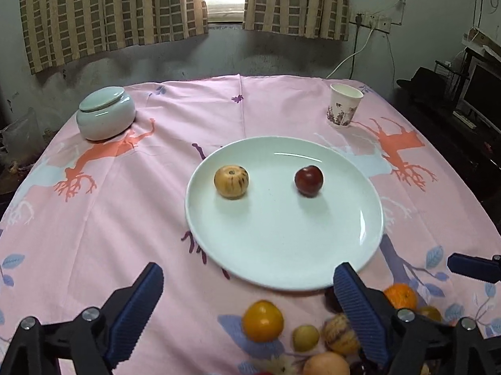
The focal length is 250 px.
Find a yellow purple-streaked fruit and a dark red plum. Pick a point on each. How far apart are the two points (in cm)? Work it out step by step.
Yellow purple-streaked fruit: at (232, 181), depth: about 31.1 cm
Dark red plum: at (308, 181), depth: about 32.0 cm
Gap across the image: about 10.1 cm
Depth gap = 32.0 - 31.1 = 0.9 cm
Distance = sqrt(gap across the image^2 + depth gap^2) = sqrt(10.1^2 + 0.9^2) = 10.1 cm
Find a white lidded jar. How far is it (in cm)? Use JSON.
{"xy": [106, 113], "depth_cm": 41.3}
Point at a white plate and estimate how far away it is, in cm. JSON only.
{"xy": [280, 256], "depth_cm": 27.3}
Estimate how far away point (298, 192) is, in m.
0.344
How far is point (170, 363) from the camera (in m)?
0.188
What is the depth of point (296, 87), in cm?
60.7
